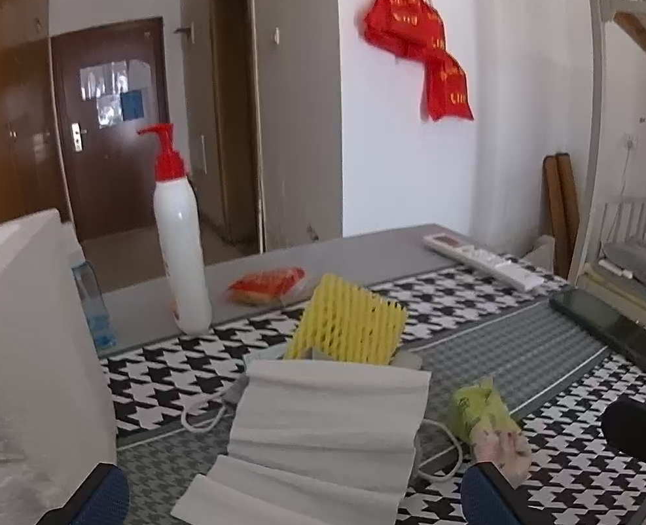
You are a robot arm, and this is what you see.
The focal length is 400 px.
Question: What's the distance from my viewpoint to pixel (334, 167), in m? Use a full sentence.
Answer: The range from the camera to pixel (334, 167) is 1.504 meters.

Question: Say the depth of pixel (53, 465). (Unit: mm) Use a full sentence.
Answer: The distance between the lens and pixel (53, 465) is 113 millimeters.

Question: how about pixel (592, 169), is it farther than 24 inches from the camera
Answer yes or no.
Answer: yes

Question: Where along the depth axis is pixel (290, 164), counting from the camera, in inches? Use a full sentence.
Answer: From the viewpoint of this photo, pixel (290, 164) is 72.1 inches away.

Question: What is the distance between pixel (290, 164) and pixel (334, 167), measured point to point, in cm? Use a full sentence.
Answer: The straight-line distance between pixel (290, 164) and pixel (334, 167) is 39.0 centimeters.

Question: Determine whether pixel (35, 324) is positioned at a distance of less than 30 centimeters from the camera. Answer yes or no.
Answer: yes

